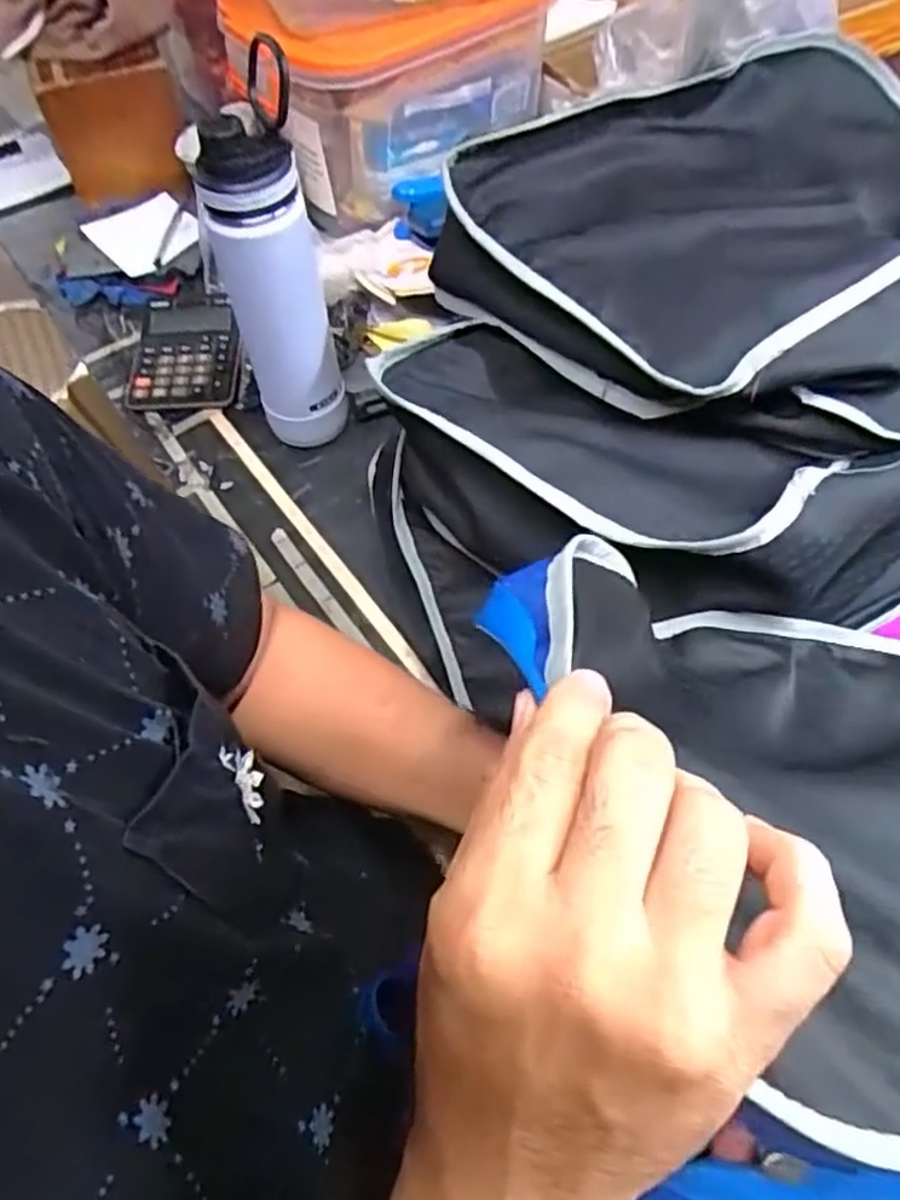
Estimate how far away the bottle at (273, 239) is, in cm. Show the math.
Edges: (252, 38), (325, 445)
Actual size ≈ 33.0 cm
Size in pixels = sqrt((325 - 252)^2 + (445 - 38)^2) = 413 px
Focal length ≈ 770 px
Depth = focal length * actual size / size in pixels = 770 * 33.0 / 413 = 61.5 cm
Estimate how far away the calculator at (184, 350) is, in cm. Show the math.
Edges: (132, 365), (241, 364)
Actual size ≈ 11.2 cm
Size in pixels = sqrt((241 - 132)^2 + (365 - 364)^2) = 109 px
Depth = focal length * actual size / size in pixels = 770 * 11.2 / 109 = 79.1 cm
